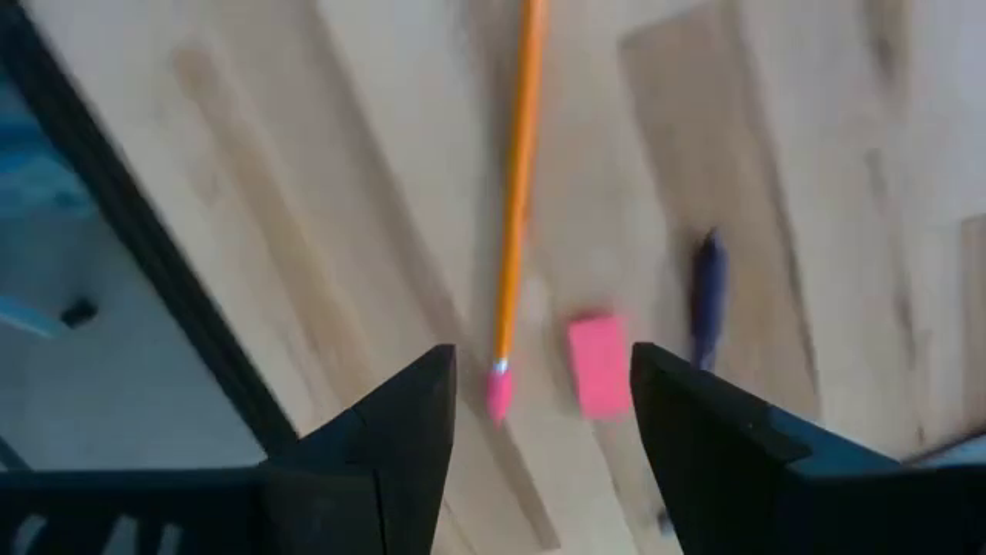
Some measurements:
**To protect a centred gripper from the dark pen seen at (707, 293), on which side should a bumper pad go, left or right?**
right

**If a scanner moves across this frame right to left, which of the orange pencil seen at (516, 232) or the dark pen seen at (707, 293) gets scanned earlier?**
the dark pen

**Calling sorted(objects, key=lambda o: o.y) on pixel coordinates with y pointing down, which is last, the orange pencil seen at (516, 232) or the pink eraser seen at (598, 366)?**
the pink eraser

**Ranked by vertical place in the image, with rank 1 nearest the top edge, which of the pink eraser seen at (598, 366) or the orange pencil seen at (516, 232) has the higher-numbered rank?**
the pink eraser

